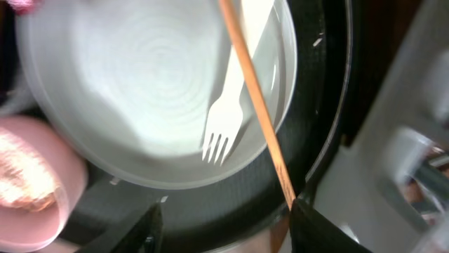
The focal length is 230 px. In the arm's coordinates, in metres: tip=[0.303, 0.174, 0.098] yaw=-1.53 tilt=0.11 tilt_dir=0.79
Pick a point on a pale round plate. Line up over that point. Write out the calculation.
Pale round plate: pixel (125, 58)
Going straight down, the gripper lands at: (232, 125)
Offset right in the picture ≈ -0.085 m
Offset up in the picture ≈ 0.054 m
Picture right, in the arm's axes = (cos(yaw), sin(yaw)) = (cos(-1.53), sin(-1.53)) = (0.041, -0.999)
Picture up, in the arm's axes = (-sin(yaw), cos(yaw)) = (0.999, 0.041)
Move = offset right * picture right + offset up * picture up = -0.085 * (0.041, -0.999) + 0.054 * (0.999, 0.041) = (0.050, 0.087) m
Goal = tip + move = (0.303, 0.174) + (0.050, 0.087) = (0.353, 0.261) m
Distance to move = sqrt(0.050^2 + 0.087^2) = 0.100 m
Already lined up (within 0.02 m)? 0.100 >= 0.02, so no
